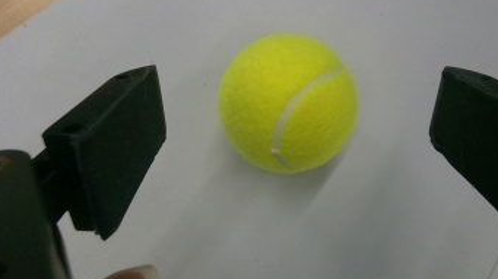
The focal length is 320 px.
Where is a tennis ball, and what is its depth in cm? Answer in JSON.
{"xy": [286, 89], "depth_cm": 12.5}
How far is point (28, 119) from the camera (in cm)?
17.5
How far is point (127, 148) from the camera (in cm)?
7.8
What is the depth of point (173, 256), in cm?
15.8
